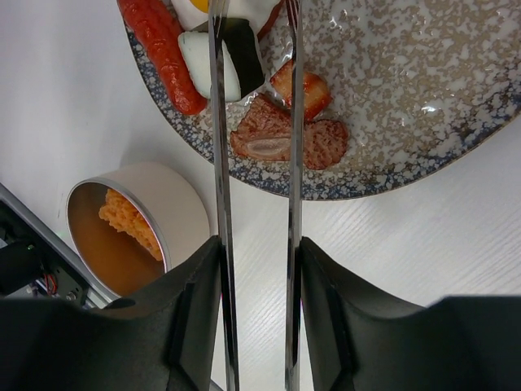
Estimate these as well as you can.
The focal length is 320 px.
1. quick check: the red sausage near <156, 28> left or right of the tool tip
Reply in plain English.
The lateral correction needed for the red sausage near <156, 28> is to the left.
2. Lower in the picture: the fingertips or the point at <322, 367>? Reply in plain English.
The point at <322, 367> is lower in the picture.
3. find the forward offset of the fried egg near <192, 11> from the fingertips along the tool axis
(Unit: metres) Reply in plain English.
The axial distance from the jaws to the fried egg near <192, 11> is 0.143 metres.
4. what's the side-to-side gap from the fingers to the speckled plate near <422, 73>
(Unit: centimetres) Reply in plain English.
Lining my fingers up with the speckled plate near <422, 73> takes a sideways move of 8.7 centimetres to the right.
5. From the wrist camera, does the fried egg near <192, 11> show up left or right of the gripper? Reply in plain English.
With the gripper as reference, the fried egg near <192, 11> sits to the left.
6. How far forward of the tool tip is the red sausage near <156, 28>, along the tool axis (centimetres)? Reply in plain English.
Ignoring sideways offset, the red sausage near <156, 28> is ahead of the fingertips along the gripper's axis by 13.3 centimetres.
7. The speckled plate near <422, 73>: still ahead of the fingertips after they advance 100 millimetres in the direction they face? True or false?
False
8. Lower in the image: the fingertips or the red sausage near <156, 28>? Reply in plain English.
The fingertips are lower in the image.
